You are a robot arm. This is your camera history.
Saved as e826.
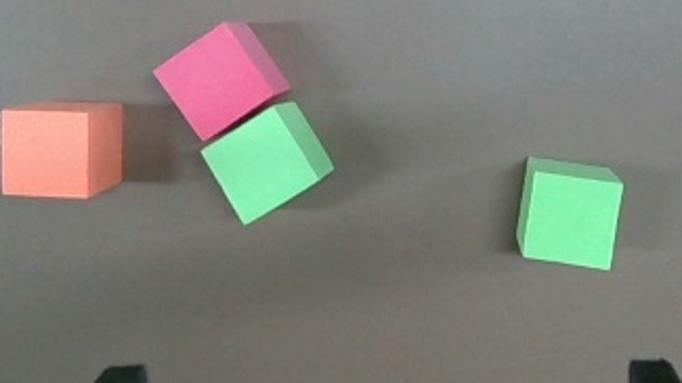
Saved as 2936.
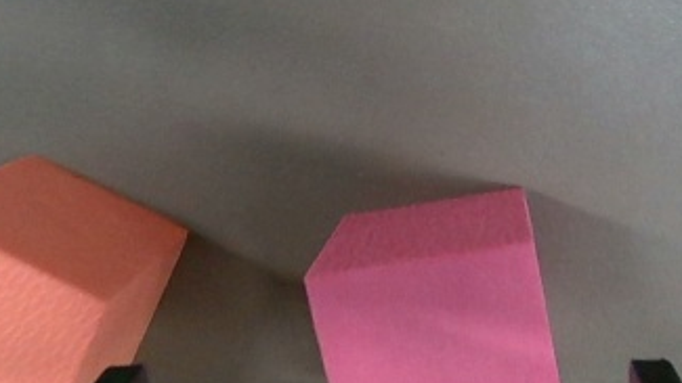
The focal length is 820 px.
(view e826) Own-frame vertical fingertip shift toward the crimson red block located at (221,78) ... Up
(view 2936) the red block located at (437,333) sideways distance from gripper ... 9 mm to the right
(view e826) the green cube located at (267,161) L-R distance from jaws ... 104 mm to the left
